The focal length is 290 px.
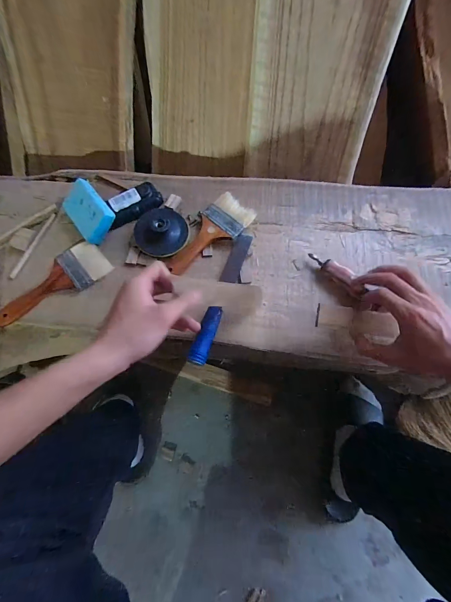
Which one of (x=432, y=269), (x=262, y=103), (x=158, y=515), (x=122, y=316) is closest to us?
(x=122, y=316)

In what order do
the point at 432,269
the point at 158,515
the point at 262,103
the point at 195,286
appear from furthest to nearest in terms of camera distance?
the point at 158,515 → the point at 262,103 → the point at 432,269 → the point at 195,286

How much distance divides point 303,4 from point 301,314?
481 mm

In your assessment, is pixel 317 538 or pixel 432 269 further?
pixel 317 538

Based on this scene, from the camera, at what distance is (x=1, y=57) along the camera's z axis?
589mm

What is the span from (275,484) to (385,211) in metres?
0.582

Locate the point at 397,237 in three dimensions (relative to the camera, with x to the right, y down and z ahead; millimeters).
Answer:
(287, -106, 481)

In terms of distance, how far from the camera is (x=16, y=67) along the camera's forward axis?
1.918ft

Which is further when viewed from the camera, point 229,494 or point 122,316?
point 229,494

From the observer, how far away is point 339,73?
1.582 ft

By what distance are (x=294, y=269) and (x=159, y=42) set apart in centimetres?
51.1

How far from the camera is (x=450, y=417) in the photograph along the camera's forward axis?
620mm

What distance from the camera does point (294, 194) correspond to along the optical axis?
515 mm

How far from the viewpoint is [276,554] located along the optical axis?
55.5cm

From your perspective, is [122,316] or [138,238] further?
[138,238]

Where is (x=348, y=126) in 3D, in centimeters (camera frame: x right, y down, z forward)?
(22.1, -31.3, 51.9)

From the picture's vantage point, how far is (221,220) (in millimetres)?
472

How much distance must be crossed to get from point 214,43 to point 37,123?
15.94 inches

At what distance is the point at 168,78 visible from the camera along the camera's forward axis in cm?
57.2

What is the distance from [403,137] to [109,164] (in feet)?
2.018

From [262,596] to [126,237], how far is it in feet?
2.244

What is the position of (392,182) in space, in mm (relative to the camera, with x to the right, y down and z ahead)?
(357, -253, 617)

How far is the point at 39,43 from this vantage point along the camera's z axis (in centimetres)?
56.1
